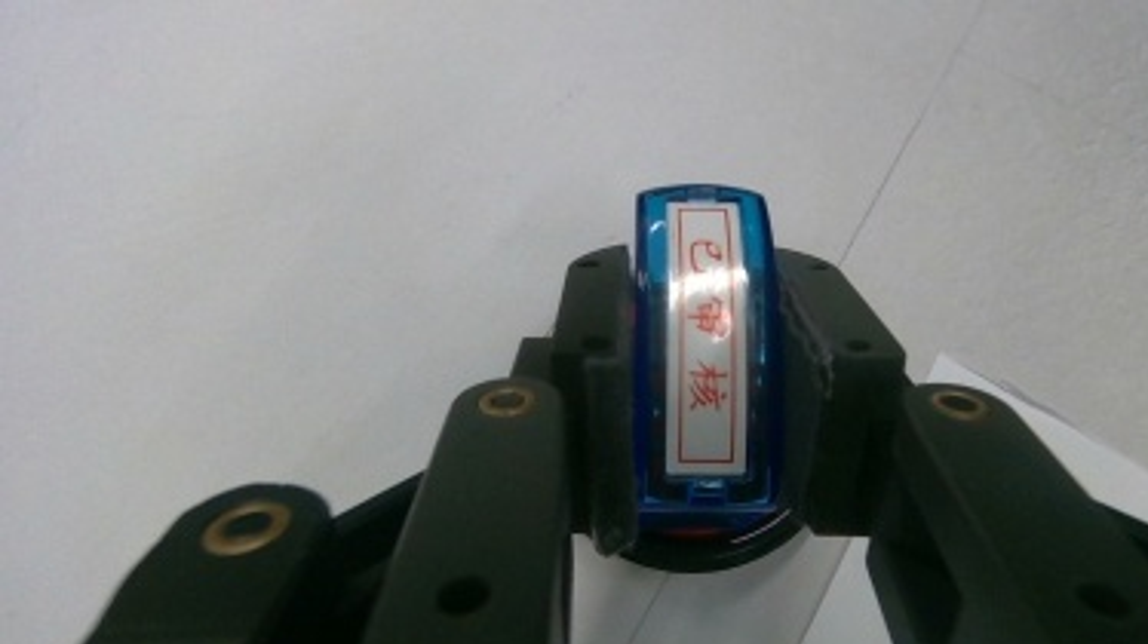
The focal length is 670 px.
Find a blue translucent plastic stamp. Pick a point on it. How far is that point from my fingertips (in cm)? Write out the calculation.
Where the fingertips would meet: at (679, 339), depth: about 10.8 cm
Blue translucent plastic stamp: at (707, 372), depth: about 10.0 cm
Ahead = object depth - fingertip depth = 10.0 - 10.8 = -0.8 cm
Right of the fingertips: about 0.4 cm
Down from the fingertips: about 0.5 cm
Distance = sqrt(ahead^2 + right^2 + down^2) = sqrt((-0.8)^2 + 0.4^2 + 0.5^2) = 1.0 cm
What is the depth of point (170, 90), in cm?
17.4
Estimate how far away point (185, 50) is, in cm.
17.8
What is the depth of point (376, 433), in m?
0.148
